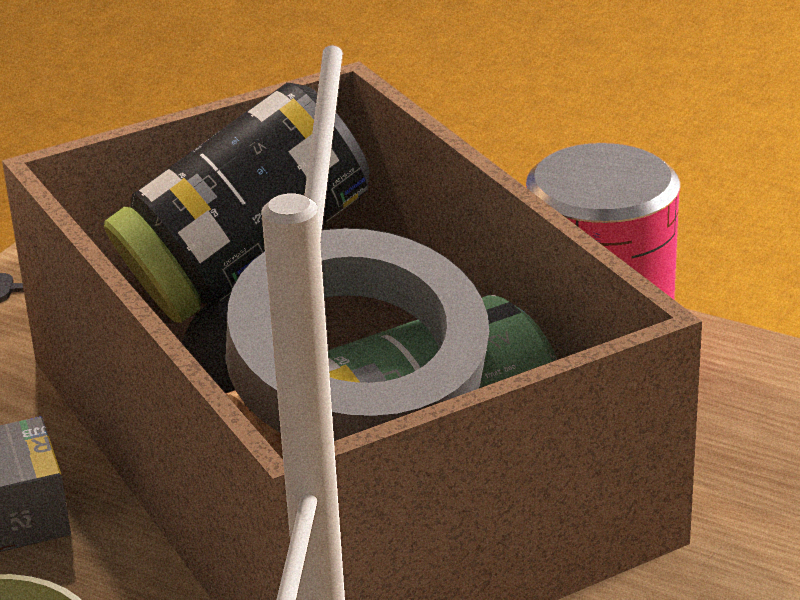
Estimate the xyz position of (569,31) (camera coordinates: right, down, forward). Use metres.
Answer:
(0.253, -0.401, 2.908)

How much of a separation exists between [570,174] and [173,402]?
0.241 meters

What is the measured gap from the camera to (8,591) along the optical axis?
0.828 meters

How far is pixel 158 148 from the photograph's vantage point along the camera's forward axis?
3.238 ft

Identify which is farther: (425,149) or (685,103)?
(685,103)

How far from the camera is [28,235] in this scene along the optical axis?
953mm

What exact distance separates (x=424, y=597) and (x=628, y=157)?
265 millimetres

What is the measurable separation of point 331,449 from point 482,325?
0.269 m

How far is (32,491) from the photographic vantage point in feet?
2.879

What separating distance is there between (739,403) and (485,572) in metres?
0.209

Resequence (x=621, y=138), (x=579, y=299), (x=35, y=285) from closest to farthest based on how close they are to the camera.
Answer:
(x=579, y=299), (x=35, y=285), (x=621, y=138)

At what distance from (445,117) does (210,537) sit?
6.222ft

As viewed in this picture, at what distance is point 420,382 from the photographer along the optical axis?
810 millimetres

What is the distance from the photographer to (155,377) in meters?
0.831

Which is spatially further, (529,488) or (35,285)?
(35,285)

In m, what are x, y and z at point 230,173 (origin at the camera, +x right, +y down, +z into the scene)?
(-0.079, -0.059, 0.906)

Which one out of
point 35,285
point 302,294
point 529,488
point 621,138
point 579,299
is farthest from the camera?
point 621,138

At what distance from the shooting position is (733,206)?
2.451m

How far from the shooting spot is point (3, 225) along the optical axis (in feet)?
8.136

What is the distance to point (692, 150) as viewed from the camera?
2.580m

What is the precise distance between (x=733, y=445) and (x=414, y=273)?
19.2 centimetres

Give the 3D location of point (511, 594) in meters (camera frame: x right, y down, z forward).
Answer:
(0.048, 0.126, 0.831)

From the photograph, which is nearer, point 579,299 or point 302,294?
point 302,294
